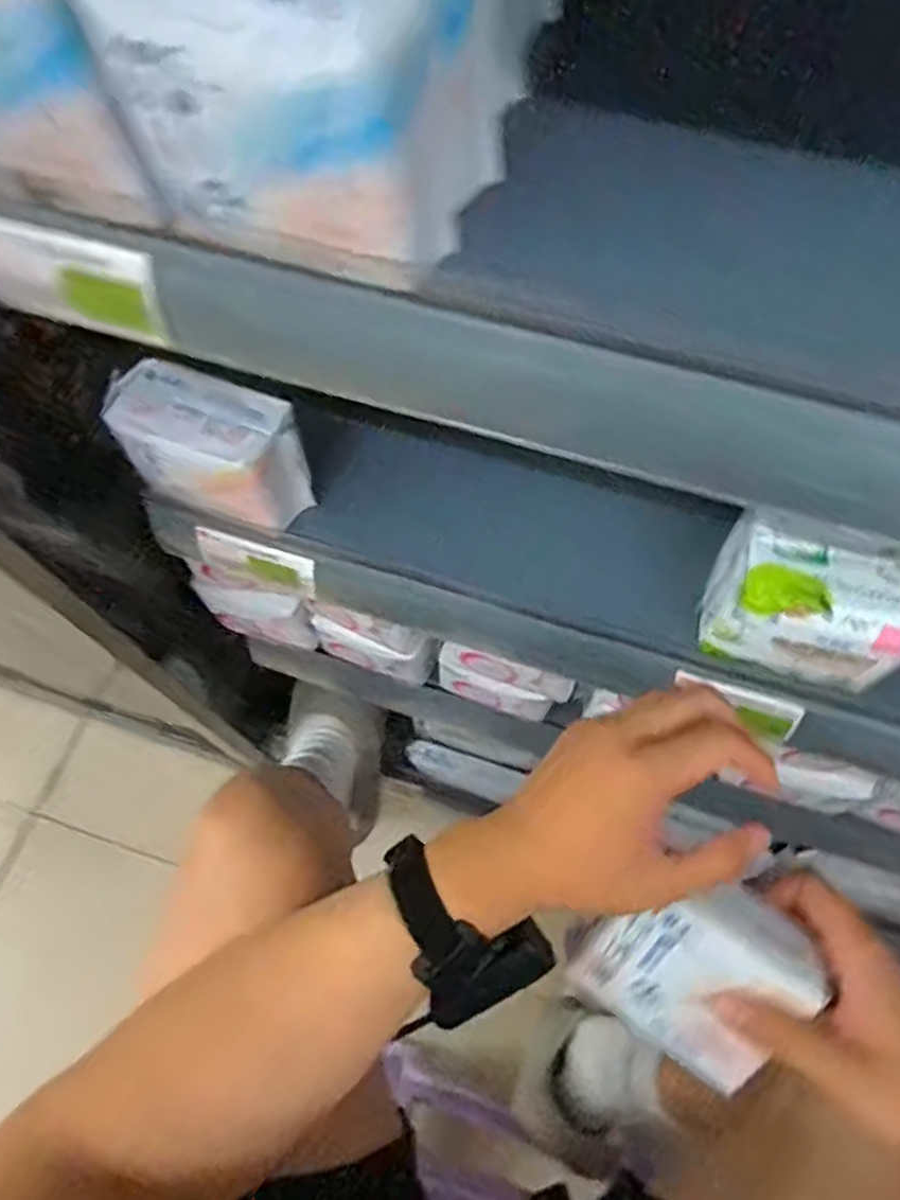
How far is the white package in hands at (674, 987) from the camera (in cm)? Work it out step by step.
Edge pixels: (569, 936), (762, 1068)
True span ~ 12.6 cm
Span in the image = sqrt((762 - 569)**2 + (1068 - 936)**2) = 234 px
Focal length ~ 760 px
Depth = focal length * true span / span in the image = 760 * 12.6 / 234 = 40.9 cm
